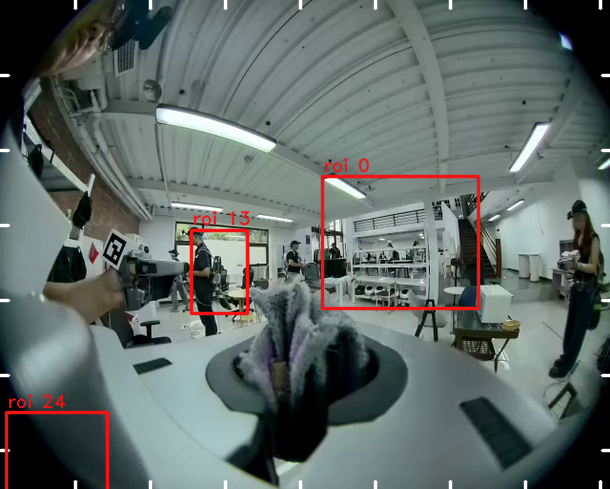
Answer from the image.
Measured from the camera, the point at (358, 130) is 1.6 m away.
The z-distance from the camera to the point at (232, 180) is 2.6 m.
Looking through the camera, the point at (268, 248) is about 6.1 m away.
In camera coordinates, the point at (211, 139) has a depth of 1.5 m.
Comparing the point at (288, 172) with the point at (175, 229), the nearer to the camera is the point at (288, 172).
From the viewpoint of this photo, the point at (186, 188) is 2.5 m away.
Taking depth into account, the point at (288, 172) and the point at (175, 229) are 4.2 m apart.
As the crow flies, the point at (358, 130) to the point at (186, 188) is 3.4 m.
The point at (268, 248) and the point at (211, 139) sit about 4.9 m from each other.
